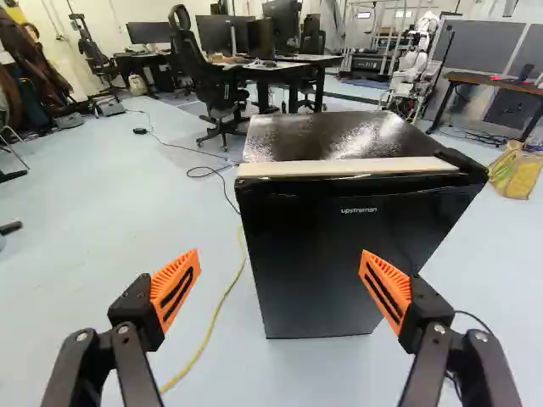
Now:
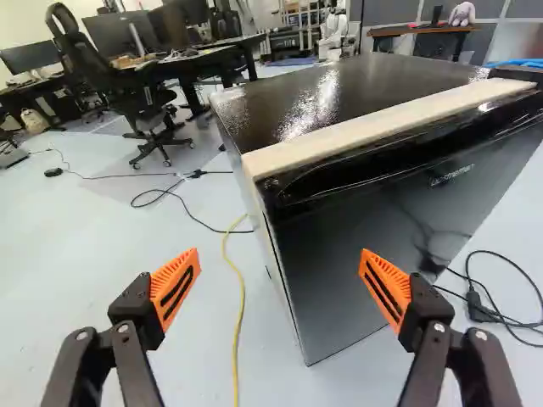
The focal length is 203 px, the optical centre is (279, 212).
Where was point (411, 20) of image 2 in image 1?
[498, 72]
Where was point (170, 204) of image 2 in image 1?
[214, 182]
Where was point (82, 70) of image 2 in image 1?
[184, 60]
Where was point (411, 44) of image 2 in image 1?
[490, 96]
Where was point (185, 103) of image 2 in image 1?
[256, 101]
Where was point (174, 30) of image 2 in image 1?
[264, 39]
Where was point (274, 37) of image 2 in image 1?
[357, 57]
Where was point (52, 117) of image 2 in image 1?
[151, 85]
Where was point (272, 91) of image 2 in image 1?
[289, 126]
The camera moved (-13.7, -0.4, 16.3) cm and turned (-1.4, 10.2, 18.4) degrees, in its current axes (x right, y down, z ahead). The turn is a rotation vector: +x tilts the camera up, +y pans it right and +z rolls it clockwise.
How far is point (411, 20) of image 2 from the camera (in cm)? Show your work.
Match in image 1: (498, 72)
Lens distortion: too large to triangulate
Estimated depth ≈ 229.0 cm
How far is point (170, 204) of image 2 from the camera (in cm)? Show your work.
Match in image 1: (214, 182)
Lens distortion: small
Without the rotation = (214, 182) rotated by (1.4, -10.2, -18.4) degrees = (164, 204)
Shift in x = 164 - 170 = -6 px, too small to triangulate
Estimated depth ≈ 151.3 cm
